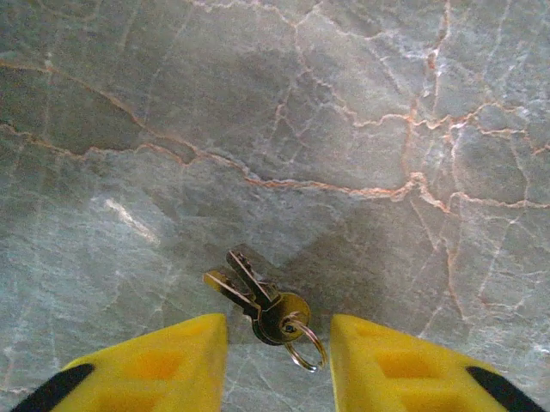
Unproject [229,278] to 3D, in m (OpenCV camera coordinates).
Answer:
(-0.013, 0.020, 0.090)

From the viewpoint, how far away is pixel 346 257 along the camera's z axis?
89 millimetres

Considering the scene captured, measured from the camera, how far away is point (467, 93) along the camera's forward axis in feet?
0.255

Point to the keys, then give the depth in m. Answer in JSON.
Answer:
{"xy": [262, 305], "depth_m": 0.088}

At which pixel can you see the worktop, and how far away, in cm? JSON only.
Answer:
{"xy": [344, 103], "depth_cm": 7.8}

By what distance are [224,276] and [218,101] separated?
0.147ft

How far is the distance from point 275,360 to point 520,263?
0.241 ft

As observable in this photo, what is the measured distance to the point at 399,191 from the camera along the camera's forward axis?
0.084 metres

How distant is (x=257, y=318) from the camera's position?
89 mm

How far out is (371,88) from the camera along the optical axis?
3.03 inches

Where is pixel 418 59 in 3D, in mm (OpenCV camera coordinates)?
(32, -33, 75)

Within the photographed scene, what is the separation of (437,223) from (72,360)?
0.109m

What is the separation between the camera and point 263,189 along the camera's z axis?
0.083 m

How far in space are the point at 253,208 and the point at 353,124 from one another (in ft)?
0.104

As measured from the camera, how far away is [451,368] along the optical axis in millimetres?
63

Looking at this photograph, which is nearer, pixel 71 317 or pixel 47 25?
pixel 47 25

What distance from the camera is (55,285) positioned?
89mm

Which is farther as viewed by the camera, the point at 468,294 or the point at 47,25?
the point at 468,294
